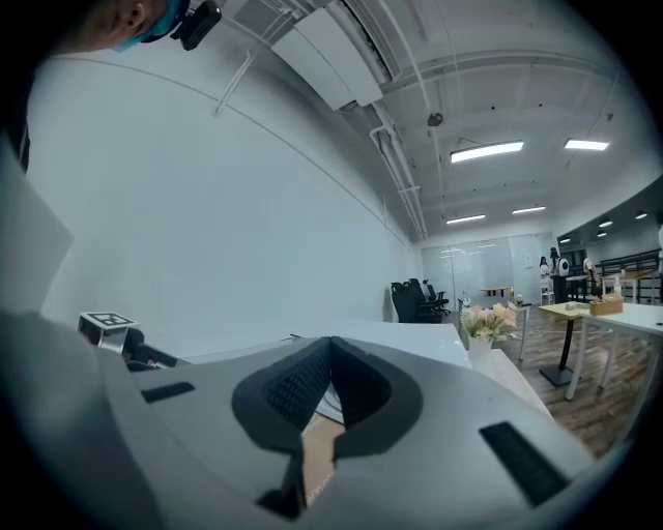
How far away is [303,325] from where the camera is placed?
0.905 m

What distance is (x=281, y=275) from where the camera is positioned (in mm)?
824

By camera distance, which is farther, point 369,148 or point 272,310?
point 369,148

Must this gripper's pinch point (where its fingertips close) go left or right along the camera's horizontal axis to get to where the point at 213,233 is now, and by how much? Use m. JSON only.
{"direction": "left", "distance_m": 0.485}

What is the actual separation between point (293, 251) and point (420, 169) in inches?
146.67

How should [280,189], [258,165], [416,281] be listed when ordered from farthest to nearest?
[416,281], [280,189], [258,165]

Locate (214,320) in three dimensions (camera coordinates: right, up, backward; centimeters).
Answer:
(-46.9, -23.1, -52.2)

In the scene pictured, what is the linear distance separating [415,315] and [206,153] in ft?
10.543

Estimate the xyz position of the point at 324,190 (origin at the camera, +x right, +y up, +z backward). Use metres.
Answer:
(-0.060, 0.603, -1.236)

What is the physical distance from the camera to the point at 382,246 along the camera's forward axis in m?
2.314

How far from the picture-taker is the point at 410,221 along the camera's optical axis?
4902 mm

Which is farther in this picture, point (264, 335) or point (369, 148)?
point (369, 148)

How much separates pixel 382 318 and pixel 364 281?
2.466 feet

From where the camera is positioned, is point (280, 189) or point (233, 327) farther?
point (280, 189)

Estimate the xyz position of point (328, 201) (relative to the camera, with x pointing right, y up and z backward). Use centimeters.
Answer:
(-2.5, 52.3, -127.2)

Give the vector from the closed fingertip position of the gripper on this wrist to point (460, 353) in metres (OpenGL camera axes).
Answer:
(0.250, -0.119, -0.115)

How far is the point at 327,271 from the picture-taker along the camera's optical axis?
3.804 ft

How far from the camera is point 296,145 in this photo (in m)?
1.008

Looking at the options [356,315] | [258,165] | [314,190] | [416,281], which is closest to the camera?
[258,165]

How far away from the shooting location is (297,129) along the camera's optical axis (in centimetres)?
102.6

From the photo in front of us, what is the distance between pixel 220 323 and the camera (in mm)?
538

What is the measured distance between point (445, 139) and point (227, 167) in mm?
3447

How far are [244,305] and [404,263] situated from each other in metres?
3.758

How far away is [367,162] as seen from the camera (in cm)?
232.2

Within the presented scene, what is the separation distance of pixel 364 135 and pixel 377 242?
1.629 meters

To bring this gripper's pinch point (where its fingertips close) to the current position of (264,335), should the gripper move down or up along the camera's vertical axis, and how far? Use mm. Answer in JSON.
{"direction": "down", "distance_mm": 305}

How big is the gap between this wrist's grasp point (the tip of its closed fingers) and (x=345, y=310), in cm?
124.7
